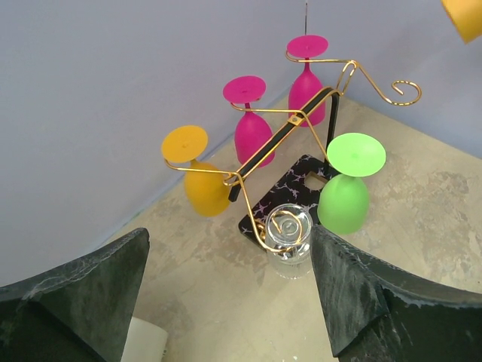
The distance separating the rack seen at 301,121 from the fingertips is 34.0 cm.
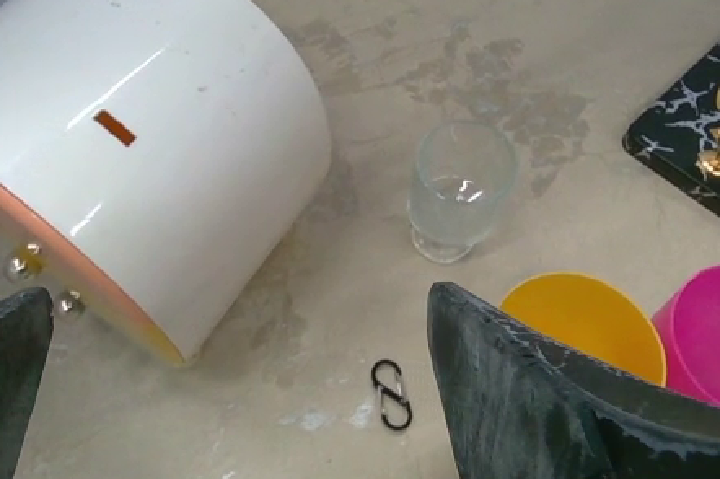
The distance separating the black carabiner seen at 393,393 from the fingertips is 35.3 cm.
